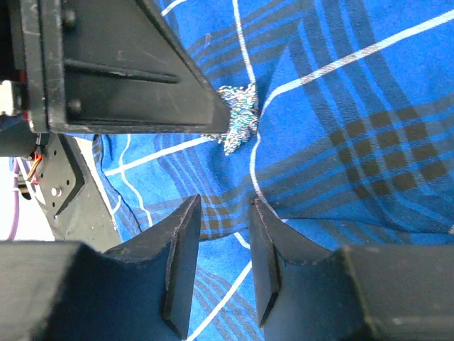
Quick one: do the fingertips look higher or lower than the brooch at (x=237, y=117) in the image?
Lower
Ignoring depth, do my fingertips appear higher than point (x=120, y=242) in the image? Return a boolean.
True
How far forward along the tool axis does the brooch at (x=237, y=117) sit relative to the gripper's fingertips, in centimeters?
~3.9 cm
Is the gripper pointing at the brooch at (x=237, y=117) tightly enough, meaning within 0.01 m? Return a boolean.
False
